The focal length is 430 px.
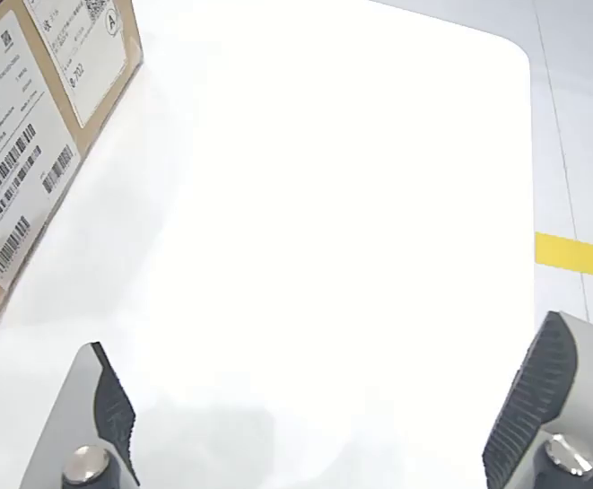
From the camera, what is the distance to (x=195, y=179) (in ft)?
1.011

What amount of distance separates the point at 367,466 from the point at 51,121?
0.261 metres

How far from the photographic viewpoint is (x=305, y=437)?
22.0 centimetres

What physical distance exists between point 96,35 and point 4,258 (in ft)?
0.473

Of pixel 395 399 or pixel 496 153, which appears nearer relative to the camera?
pixel 395 399

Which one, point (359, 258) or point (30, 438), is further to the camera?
point (359, 258)

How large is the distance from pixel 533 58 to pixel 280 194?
5.105 feet

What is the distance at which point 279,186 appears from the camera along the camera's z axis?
0.309 metres

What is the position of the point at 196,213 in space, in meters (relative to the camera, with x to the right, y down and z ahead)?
(-0.065, -0.016, 0.293)

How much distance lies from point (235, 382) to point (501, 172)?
0.821 ft

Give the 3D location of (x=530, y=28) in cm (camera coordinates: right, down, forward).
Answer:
(85.6, -78.8, 158.8)

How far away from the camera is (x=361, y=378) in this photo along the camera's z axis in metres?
0.238

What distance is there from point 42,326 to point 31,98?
0.123 metres

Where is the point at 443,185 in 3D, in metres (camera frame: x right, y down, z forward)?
(0.108, -0.040, 0.318)

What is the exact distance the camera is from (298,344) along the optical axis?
9.78 inches

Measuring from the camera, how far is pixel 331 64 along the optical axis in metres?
0.380

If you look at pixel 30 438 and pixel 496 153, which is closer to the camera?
pixel 30 438

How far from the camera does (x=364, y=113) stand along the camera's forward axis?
35.2 cm

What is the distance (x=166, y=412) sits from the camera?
0.739 feet

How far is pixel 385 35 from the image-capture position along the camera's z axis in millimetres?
406

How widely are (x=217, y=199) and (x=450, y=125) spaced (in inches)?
7.71
